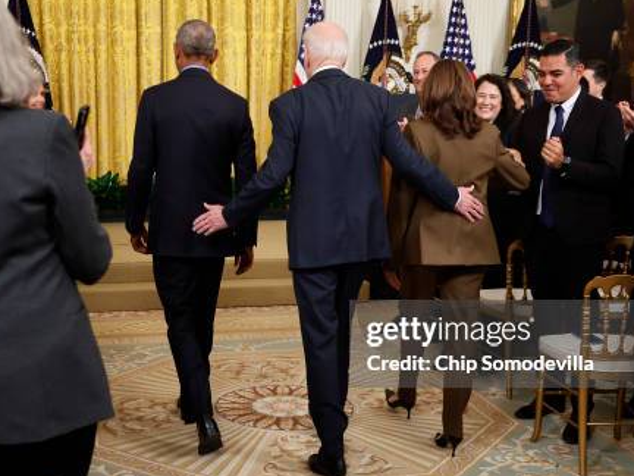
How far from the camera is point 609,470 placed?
390 centimetres

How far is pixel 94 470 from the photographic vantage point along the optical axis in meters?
3.71

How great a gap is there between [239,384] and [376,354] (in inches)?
47.2

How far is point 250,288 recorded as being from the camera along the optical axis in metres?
7.06

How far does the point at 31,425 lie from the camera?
1.80 m

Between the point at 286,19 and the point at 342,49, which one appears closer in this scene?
the point at 342,49

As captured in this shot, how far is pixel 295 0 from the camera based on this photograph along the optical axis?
32.5ft

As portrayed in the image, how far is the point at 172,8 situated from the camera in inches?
376

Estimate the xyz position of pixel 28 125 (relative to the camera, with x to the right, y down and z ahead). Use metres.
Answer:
(-0.64, -0.25, 1.71)

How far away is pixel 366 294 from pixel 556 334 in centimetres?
314

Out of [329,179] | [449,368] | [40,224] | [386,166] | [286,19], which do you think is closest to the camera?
[40,224]

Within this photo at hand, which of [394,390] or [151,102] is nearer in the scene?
[151,102]

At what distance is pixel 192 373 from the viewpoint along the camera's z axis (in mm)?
3915

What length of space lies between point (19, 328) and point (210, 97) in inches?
89.2

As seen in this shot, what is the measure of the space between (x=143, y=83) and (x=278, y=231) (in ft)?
8.48

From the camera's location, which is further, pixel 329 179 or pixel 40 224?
pixel 329 179

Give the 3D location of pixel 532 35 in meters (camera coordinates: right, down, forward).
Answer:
(2.62, -2.47, 9.84)

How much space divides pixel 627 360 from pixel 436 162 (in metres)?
1.30

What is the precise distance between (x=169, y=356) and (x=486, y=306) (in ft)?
7.32

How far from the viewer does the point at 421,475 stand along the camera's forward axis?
3772mm

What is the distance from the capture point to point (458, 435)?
159 inches

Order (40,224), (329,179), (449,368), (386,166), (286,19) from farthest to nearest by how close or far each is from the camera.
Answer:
(286,19), (386,166), (449,368), (329,179), (40,224)

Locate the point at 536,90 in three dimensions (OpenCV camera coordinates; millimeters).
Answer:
(2609, -1759, 9599)
